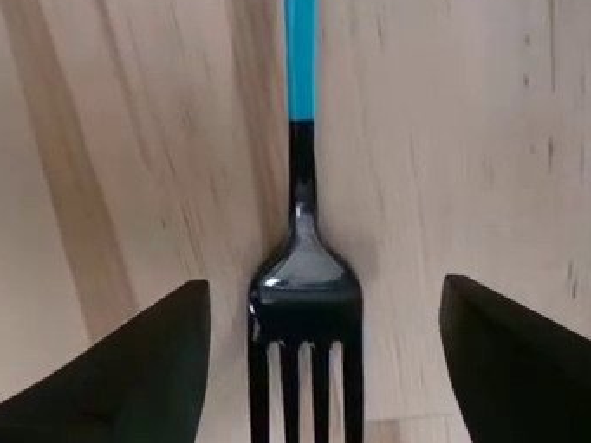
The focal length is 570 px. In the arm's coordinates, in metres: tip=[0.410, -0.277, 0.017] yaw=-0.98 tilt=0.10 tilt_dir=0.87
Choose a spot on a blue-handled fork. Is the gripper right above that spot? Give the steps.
Blue-handled fork: at (302, 289)
Going straight down, the gripper lands at: (323, 280)
Error right in the picture ≈ -0.004 m
Error up in the picture ≈ -0.002 m
Picture right, in the arm's axes = (cos(yaw), sin(yaw)) = (cos(-0.98), sin(-0.98)) = (0.557, -0.830)
Picture up, in the arm's axes = (-sin(yaw), cos(yaw)) = (0.830, 0.557)
Move = error right × picture right + error up × picture up = -0.004 × (0.557, -0.830) + (-0.002) × (0.830, 0.557) = (-0.004, 0.002) m
Goal = tip + move = (0.410, -0.277) + (-0.004, 0.002) = (0.406, -0.275) m
Distance to move = √((-0.004)² + 0.002²) = 0.004 m
Lined up (within 0.02 m)? 0.004 < 0.02, so yes
